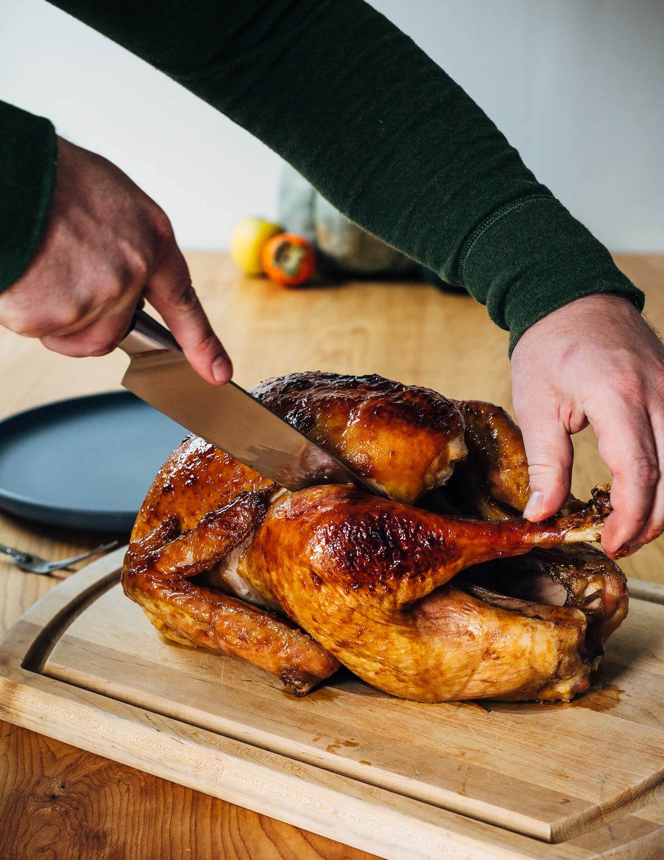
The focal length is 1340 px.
**Figure out whether the persimmon at (288, 259) or the roasted turkey at (380, 555) is nearer the camera.**
the roasted turkey

**Figure out whether the spot at pixel (88, 248) or the spot at pixel (590, 524) is nearer the camera.**
the spot at pixel (88, 248)

**Figure out whether the carving knife at (224, 414) or the spot at pixel (2, 523) is nearer the camera.**
the carving knife at (224, 414)

**What depth does the camera see the spot at pixel (159, 568) at?**
86.3 centimetres

**Could you work out the distance between the persimmon at (288, 259) and the spot at pixel (159, 568)?**
101.5 centimetres

**What distance separates the roasted turkey at (380, 555) from the carving knife at (224, 414)?**
12.8 centimetres

